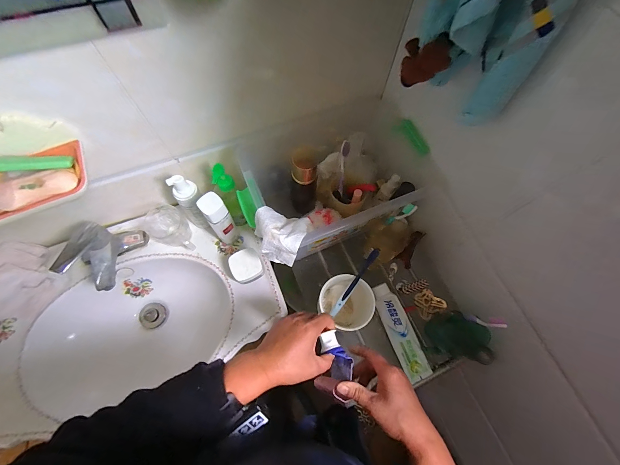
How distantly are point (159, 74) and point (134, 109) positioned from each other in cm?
7.2

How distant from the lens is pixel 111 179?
0.49 m

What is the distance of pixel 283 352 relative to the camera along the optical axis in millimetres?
346

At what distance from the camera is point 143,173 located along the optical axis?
0.52 metres

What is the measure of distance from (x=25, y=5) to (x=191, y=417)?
443mm

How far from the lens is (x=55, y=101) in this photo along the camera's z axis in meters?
0.35

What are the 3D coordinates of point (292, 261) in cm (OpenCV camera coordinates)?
(-2.9, 4.7, 45.7)

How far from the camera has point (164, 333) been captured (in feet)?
2.17

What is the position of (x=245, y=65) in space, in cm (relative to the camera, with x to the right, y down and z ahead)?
(-9.6, -25.0, 41.4)

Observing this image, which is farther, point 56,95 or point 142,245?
point 142,245

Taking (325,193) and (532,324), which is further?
(325,193)

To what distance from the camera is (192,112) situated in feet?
1.48

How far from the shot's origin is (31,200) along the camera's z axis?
0.36 m

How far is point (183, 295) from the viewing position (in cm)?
67.1

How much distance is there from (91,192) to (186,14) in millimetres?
354

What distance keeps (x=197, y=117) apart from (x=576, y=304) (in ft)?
2.08

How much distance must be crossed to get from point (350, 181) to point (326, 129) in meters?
0.12

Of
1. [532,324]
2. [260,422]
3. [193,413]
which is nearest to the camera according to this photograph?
[193,413]

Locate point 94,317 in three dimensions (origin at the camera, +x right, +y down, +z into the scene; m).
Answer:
(-0.475, 0.187, 0.608)

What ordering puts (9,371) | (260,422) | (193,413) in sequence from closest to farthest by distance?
1. (193,413)
2. (260,422)
3. (9,371)

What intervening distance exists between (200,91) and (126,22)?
0.421 feet

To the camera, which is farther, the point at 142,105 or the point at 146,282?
the point at 146,282

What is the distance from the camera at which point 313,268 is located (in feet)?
2.01
